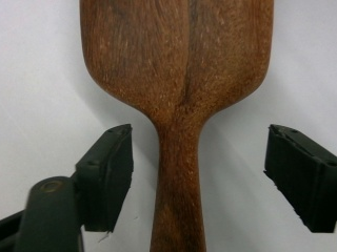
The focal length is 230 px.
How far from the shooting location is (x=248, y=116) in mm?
126

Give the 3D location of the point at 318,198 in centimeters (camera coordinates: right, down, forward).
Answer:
(4.4, 2.1, 6.5)

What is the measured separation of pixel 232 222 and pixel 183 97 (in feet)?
0.266

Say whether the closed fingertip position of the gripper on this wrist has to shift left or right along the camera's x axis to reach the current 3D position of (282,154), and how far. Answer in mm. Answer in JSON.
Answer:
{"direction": "right", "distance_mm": 28}

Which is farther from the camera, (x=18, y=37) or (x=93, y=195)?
(x=18, y=37)

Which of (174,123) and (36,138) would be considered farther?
(36,138)

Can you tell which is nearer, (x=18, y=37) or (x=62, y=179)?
(x=62, y=179)

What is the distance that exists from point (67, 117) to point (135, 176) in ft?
0.157

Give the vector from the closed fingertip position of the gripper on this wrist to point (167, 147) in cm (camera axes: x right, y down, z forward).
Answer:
(-1.4, 0.1, -3.2)

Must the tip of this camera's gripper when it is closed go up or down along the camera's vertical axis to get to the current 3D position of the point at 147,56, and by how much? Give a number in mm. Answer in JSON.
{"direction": "up", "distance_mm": 30}

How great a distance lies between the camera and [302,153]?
72 millimetres

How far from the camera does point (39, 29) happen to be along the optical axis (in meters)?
0.127

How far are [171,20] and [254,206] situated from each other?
103 mm

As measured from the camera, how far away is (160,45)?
7.6 centimetres

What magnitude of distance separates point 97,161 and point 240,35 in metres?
0.062

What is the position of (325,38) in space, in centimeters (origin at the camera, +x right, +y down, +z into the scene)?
(9.4, -5.3, 13.2)

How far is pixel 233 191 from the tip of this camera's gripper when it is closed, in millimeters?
38

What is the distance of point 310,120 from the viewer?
0.127 metres

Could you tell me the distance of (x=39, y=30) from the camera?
0.417 feet

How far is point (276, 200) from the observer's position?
0.123 metres

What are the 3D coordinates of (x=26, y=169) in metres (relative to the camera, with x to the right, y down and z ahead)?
(-0.073, 0.022, 0.121)

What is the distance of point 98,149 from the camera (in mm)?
75

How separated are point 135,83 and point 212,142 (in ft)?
0.206

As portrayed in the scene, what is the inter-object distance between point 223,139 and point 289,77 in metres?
0.054

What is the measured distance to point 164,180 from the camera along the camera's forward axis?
81mm
